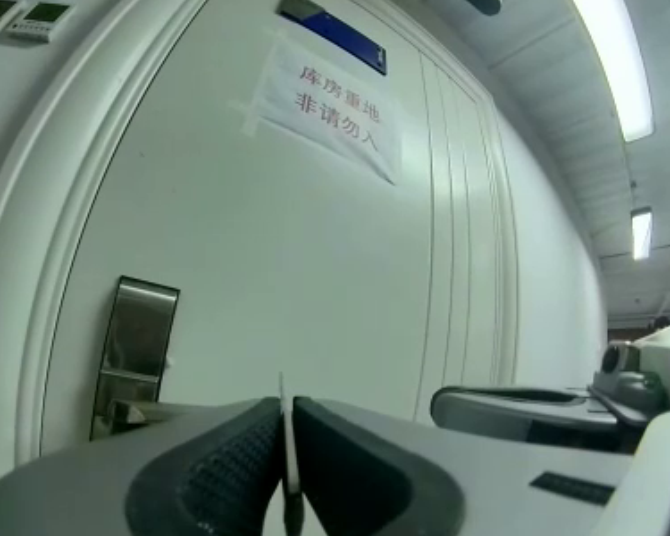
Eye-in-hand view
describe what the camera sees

A gripper pinching a thin silvery piece in front of a large pale door with a metal lock plate and a paper sign in red Chinese text, with ceiling lights and some grey equipment on the right.

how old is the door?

Can't tell from the photo.

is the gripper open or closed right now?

It's nearly closed, with the fingertips pinched around something thin.

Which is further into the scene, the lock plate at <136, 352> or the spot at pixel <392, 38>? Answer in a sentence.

Depth comparison of the lock plate at <136, 352> and the spot at pixel <392, 38>: the farther is the spot at pixel <392, 38>.

